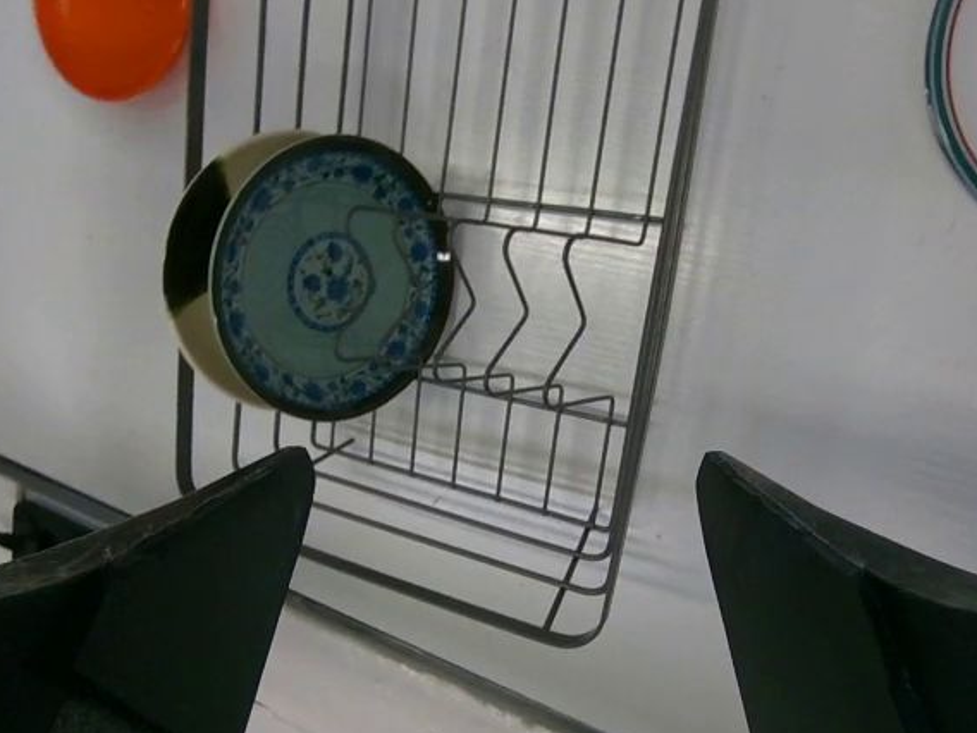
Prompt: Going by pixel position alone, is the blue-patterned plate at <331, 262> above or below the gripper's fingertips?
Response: Above

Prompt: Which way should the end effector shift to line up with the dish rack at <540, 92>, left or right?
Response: Right

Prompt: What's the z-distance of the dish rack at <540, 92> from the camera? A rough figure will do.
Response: 15 inches

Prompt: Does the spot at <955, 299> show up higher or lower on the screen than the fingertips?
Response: Higher

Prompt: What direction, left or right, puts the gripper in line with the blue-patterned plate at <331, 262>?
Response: Left

